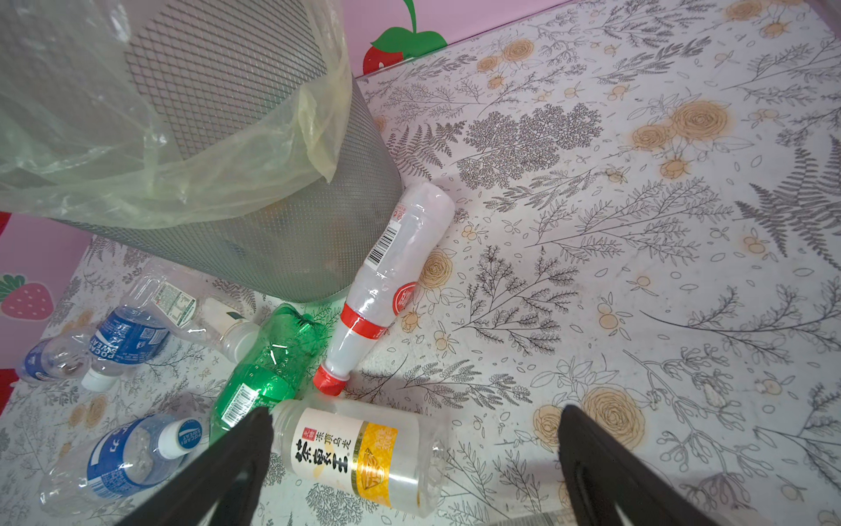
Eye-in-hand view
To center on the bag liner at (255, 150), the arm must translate left.
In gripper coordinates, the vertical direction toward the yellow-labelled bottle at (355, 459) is down.
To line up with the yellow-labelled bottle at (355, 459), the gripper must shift left.
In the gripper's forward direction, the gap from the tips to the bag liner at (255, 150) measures 10.4 centimeters.
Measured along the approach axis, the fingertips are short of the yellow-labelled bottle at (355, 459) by 6.4 centimeters.
